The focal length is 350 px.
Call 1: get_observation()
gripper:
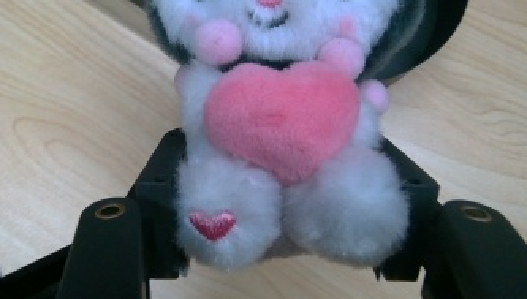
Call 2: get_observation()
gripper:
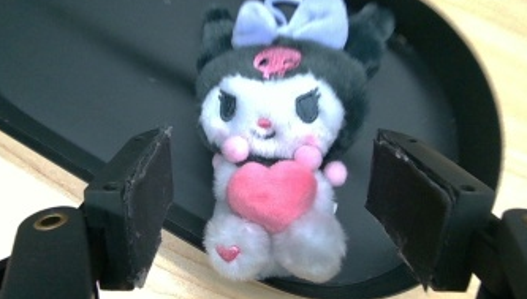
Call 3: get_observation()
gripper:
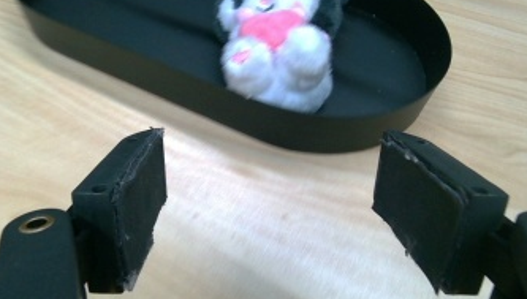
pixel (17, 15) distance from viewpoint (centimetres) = 23.8
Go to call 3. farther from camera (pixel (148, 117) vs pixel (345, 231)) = pixel (148, 117)
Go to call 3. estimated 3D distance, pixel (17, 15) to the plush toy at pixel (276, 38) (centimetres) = 20.9
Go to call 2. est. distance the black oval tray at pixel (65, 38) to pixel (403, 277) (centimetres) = 20.4
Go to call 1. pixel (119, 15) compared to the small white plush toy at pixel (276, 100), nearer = small white plush toy at pixel (276, 100)
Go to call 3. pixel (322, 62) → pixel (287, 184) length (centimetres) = 6.0
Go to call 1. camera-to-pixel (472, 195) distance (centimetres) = 20.1
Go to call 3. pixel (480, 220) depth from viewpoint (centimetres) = 7.0
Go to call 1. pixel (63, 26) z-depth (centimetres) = 18.9
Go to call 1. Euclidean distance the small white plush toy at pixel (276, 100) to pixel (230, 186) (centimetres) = 1.8
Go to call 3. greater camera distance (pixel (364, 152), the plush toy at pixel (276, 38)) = pixel (364, 152)
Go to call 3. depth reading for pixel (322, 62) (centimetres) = 15.1
